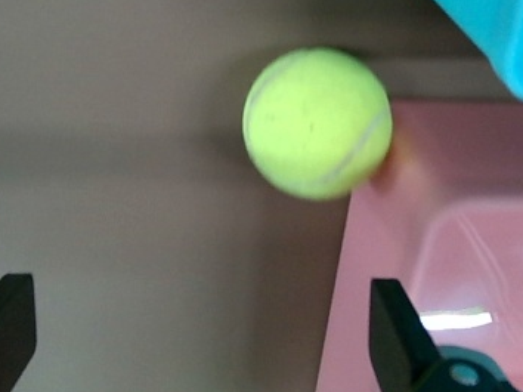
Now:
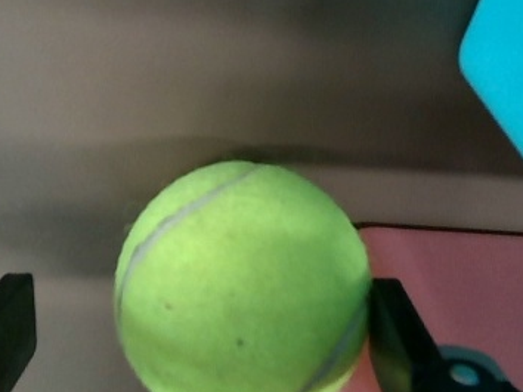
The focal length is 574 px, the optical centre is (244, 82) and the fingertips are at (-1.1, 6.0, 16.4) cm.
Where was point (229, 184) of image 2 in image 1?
[297, 58]
